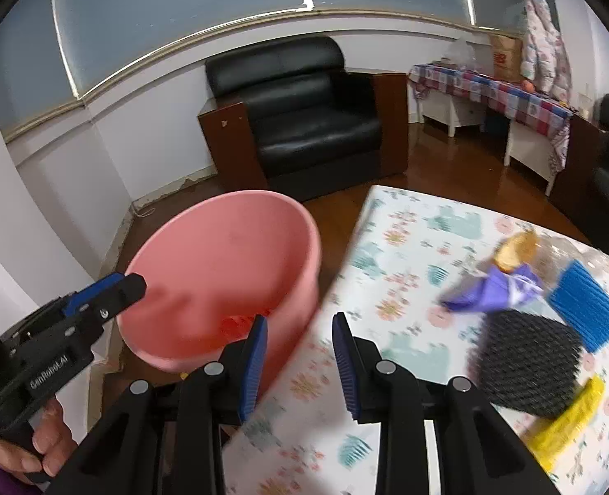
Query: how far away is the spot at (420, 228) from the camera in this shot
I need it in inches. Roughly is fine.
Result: 10 inches
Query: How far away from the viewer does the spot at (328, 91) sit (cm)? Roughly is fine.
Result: 124 centimetres
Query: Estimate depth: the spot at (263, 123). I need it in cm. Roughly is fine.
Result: 116 centimetres
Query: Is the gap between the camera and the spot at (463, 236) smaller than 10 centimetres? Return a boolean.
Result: false
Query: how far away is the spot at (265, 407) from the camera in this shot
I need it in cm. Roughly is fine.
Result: 15 centimetres
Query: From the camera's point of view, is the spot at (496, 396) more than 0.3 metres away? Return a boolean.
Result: false
